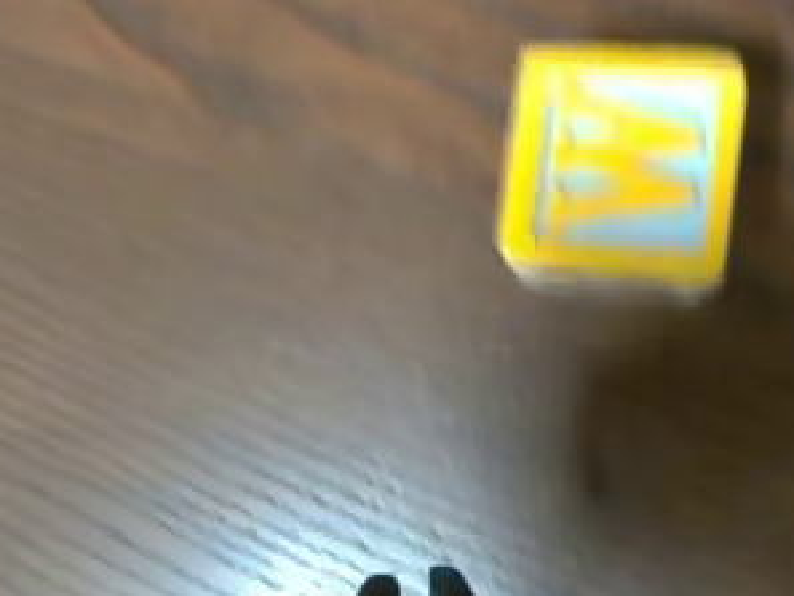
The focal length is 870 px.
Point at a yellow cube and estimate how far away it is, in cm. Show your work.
Position in the image: (626, 161)
Endpoints: (505, 155), (736, 174)
Apparent size = √((736 − 505)² + (174 − 155)²) = 232 px
Physical size ≈ 3.1 cm
Depth = focal length × physical size ÷ apparent size = 870 × 3.1 ÷ 232 = 11.6 cm
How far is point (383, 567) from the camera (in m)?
0.152
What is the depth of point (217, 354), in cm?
16.1
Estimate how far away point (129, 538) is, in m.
0.162
